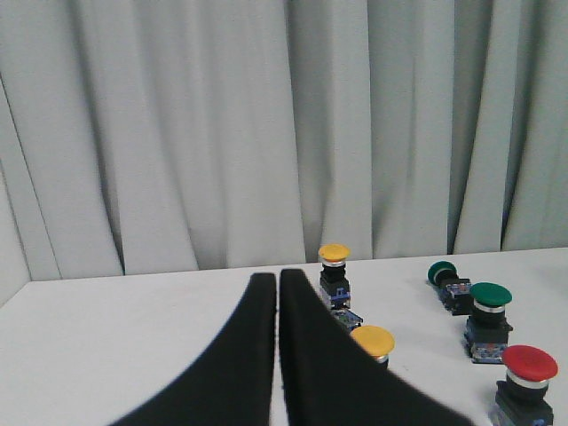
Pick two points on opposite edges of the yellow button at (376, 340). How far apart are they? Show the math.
Physical size: about 3.3 cm
Edge pixels: (362, 326), (389, 353)
Size in pixels = sqrt((389 - 362)^2 + (353 - 326)^2) = 38 px
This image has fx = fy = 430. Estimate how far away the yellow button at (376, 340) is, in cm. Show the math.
Depth = focal length * physical size / size in pixels = 430 * 3.3 / 38 = 37.3 cm
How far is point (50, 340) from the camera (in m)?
0.534
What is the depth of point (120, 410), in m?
0.414
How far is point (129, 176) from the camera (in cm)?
62.9
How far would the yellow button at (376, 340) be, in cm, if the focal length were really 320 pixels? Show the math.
Depth = focal length * physical size / size in pixels = 320 * 3.3 / 38 = 27.8 cm
